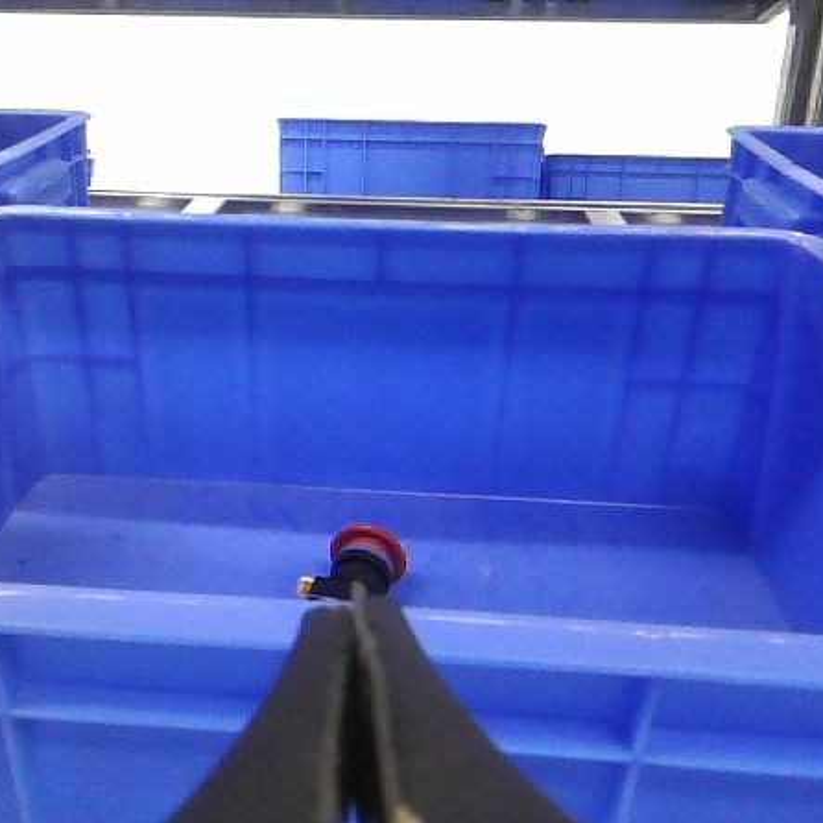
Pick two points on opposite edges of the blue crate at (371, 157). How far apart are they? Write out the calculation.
Real size ~ 42.1 cm
Opposite edges: (280, 155), (540, 161)
Size in pixels = sqrt((540 - 280)**2 + (161 - 155)**2) = 260 px
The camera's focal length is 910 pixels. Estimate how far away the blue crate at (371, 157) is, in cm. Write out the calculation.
Distance = focal length * real size / size in pixels = 910 * 42.1 / 260 = 147.3 cm
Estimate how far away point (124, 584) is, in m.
0.46
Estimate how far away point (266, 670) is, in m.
0.20
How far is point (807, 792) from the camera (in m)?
0.20
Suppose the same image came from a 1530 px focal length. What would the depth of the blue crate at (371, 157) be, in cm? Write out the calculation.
Distance = focal length * real size / size in pixels = 1530 * 42.1 / 260 = 247.7 cm
